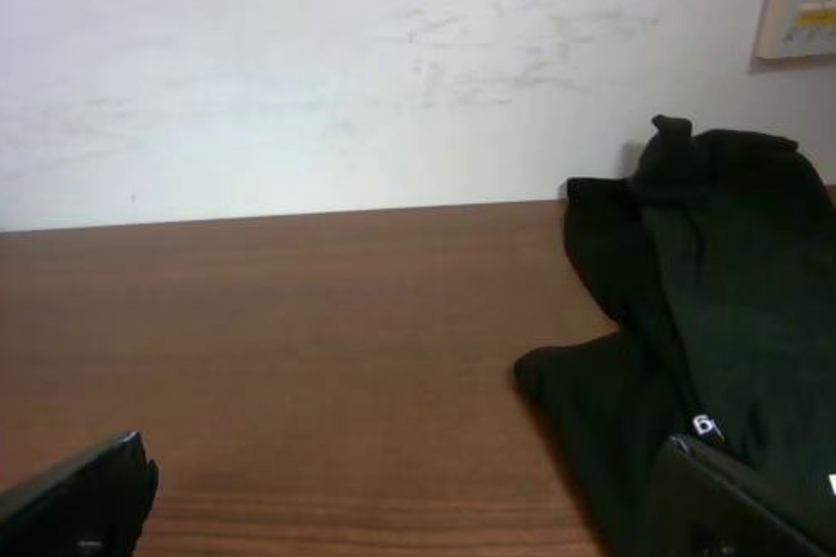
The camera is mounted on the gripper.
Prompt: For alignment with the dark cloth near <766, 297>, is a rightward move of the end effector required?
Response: yes

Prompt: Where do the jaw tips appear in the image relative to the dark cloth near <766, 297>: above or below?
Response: below

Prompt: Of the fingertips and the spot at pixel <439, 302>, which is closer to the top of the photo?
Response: the spot at pixel <439, 302>

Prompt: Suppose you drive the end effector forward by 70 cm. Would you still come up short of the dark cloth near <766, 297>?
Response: no

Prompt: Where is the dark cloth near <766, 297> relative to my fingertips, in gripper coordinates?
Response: right by 25.7 cm / down by 11.0 cm / forward by 26.6 cm

